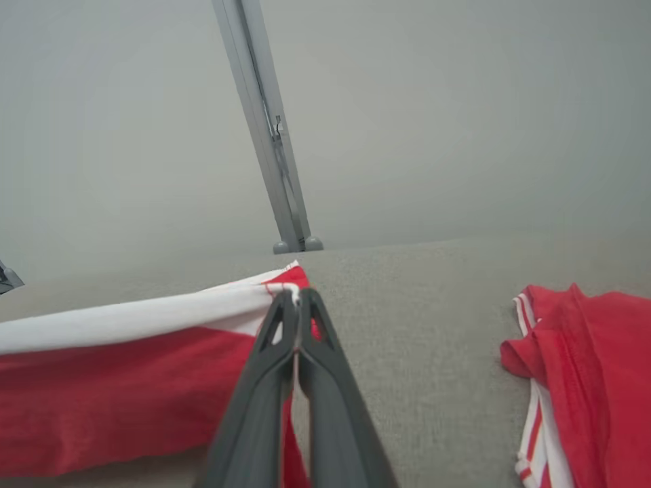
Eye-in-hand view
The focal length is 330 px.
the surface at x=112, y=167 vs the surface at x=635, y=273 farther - The surface at x=112, y=167
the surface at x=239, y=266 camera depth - 45.8 centimeters
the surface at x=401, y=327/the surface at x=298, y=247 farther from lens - The surface at x=298, y=247
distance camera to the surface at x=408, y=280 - 36.3 centimeters
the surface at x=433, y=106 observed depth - 60.2 centimeters
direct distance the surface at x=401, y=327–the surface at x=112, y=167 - 77.0 centimeters
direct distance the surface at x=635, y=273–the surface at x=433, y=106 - 39.1 centimeters
